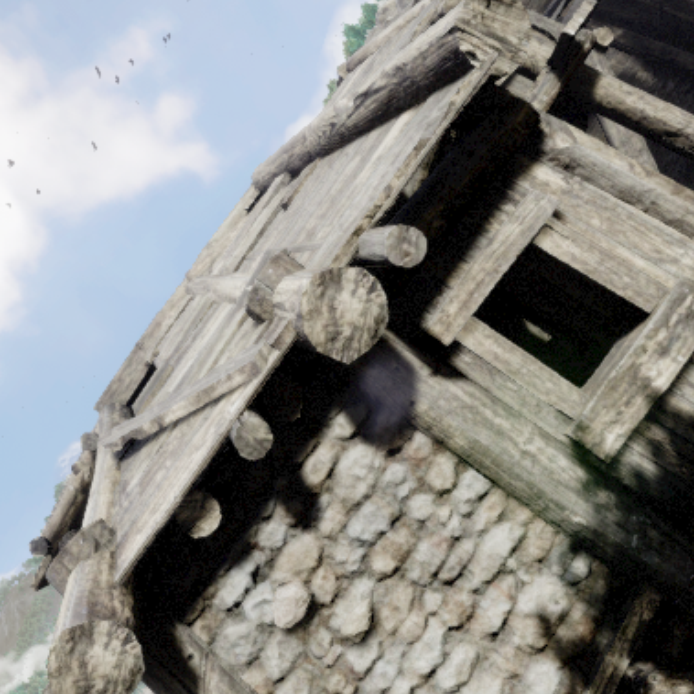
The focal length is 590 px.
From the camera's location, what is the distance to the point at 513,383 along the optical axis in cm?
435

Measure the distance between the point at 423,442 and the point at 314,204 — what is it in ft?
9.12

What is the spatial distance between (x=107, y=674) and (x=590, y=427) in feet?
11.3

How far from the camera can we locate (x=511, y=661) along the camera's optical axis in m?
3.82

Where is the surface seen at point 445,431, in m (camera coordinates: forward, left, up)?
(4.07, -0.66, -0.58)

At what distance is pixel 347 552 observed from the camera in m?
4.05

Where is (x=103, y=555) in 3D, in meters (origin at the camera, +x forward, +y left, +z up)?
(4.00, 1.75, -1.49)

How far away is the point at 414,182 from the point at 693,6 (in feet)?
44.8

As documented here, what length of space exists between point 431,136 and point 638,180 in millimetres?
1630

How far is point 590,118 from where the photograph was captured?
18.2m

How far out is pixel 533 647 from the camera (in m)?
3.83

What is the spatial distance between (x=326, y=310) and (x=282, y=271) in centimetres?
90

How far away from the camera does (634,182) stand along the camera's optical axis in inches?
178

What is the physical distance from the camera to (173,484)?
12.5 feet

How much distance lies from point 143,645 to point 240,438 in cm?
141

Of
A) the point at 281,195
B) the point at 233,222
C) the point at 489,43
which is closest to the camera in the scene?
the point at 489,43

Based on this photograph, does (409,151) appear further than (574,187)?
No

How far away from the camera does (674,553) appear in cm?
379

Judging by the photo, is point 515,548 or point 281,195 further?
point 281,195

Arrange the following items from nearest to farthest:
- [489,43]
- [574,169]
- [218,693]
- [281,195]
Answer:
[218,693], [489,43], [574,169], [281,195]

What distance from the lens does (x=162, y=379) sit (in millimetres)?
7104

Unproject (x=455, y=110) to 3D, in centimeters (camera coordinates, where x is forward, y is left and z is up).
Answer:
(401, -69, 156)

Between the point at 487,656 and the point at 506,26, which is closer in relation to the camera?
the point at 487,656
